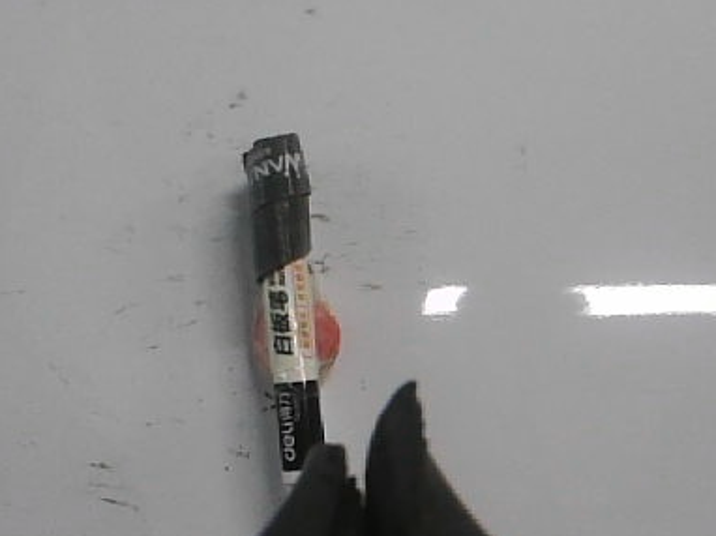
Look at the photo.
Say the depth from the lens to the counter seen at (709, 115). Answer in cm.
Depth: 33.2 cm.
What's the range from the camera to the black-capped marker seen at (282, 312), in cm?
Roughly 29.5 cm.
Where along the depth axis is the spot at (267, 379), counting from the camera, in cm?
The depth is 32.3 cm.
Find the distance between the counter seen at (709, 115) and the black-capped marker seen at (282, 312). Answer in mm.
They're about 170 mm apart.
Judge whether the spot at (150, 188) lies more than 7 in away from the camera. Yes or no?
Yes
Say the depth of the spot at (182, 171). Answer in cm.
Its depth is about 33.7 cm.
